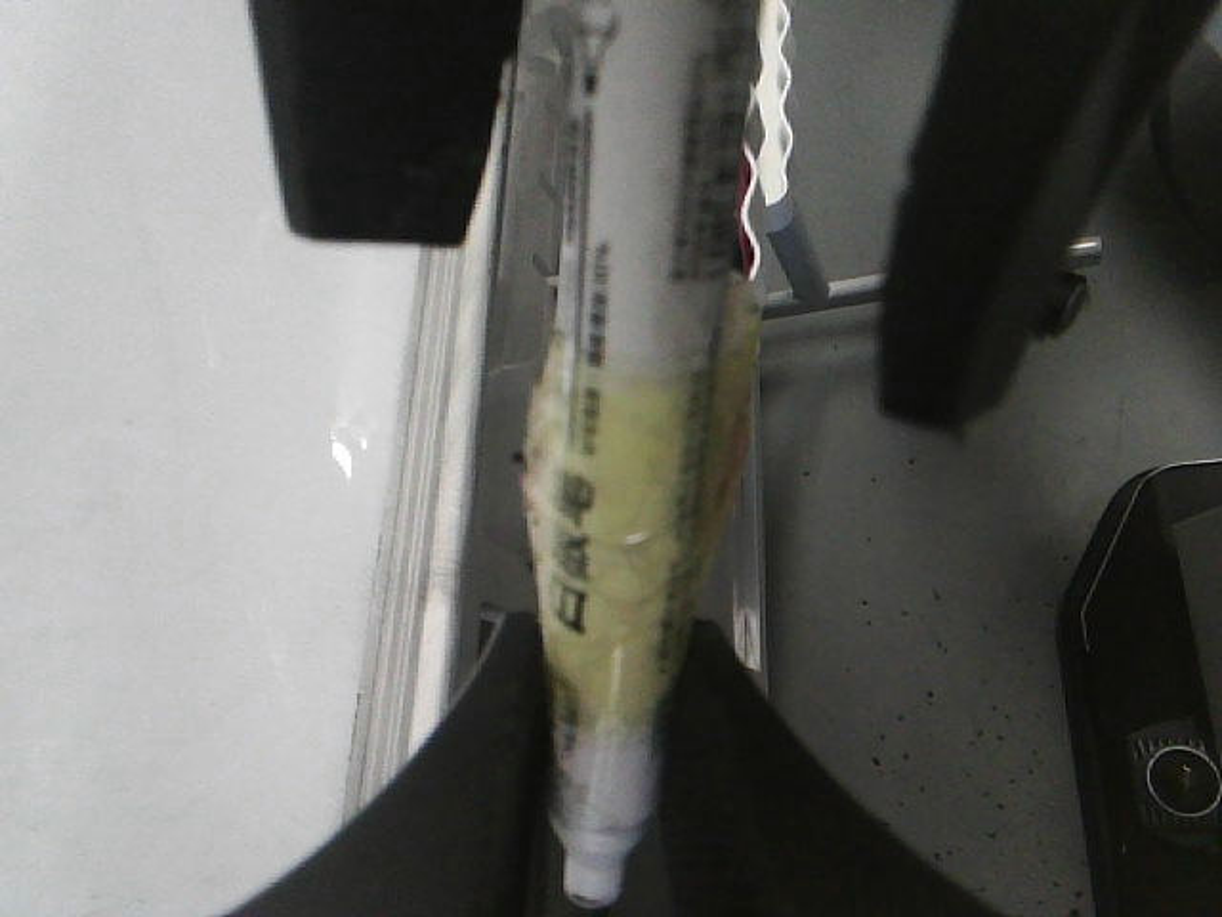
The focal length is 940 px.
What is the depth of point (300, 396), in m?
0.21
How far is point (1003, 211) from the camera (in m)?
0.06
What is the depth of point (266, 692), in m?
0.18
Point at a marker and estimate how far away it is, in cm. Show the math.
Pixel: (640, 480)
Edges: (525, 438), (738, 459)
Size in pixels = √((738 − 525)² + (459 − 438)²) = 214 px
True size ≈ 1.9 cm
Distance = focal length × true size ÷ size in pixels = 940 × 1.9 ÷ 214 = 8.3 cm
